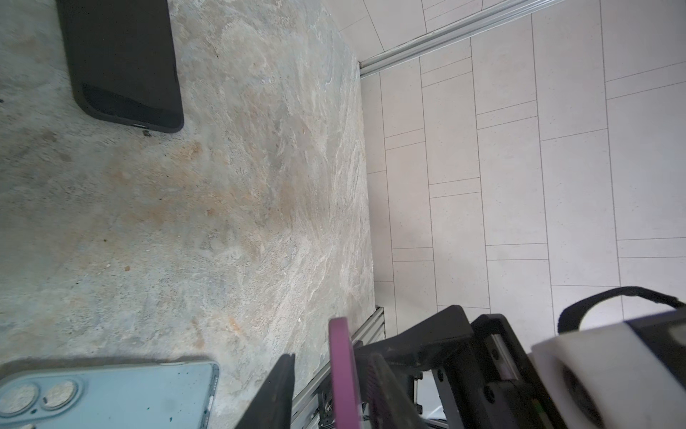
[request] Exercise: find the lateral displacement from the fingertips to the black phone at (115, 33). I need it in inches.
[reply] left 6.4
[request] what's the forward distance to the black phone at (115, 33) from the fingertips along the gripper's pointing direction
I need it in inches. Leave out the unit.
[reply] 6.7
[request] For pointing straight at the black phone at (115, 33), is the needed shift up or down in the camera frame?
[reply] up
